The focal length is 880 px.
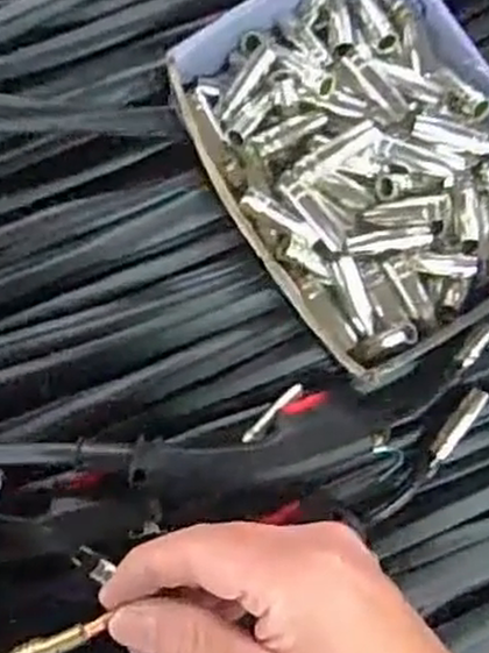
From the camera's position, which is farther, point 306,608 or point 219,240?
point 219,240

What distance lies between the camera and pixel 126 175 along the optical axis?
2.108ft

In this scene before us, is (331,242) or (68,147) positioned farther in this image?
(68,147)

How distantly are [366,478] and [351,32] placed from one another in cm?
29.7

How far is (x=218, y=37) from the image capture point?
592 mm

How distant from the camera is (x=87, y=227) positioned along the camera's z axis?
2.099 ft

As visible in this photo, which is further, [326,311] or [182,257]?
[182,257]

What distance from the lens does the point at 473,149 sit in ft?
1.906

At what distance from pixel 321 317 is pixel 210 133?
14.1cm

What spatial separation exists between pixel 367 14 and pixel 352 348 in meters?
0.227

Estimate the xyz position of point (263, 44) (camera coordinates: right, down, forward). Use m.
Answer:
(0.013, -0.186, 0.586)

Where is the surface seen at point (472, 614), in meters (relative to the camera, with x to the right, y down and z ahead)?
(0.162, 0.205, 0.619)

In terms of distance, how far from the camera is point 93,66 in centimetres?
63.9

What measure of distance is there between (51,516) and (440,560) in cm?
26.5

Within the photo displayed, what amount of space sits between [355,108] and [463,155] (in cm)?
7.8

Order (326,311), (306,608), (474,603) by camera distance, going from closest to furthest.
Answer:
(306,608), (326,311), (474,603)

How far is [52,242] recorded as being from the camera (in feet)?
2.096

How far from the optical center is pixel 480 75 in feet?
1.902

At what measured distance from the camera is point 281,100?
0.582 m

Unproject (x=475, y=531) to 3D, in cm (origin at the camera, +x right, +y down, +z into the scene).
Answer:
(16.1, 14.3, 60.9)

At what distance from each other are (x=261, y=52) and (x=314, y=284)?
6.17 inches

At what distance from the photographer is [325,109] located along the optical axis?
0.585 m

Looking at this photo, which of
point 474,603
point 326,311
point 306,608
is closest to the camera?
point 306,608
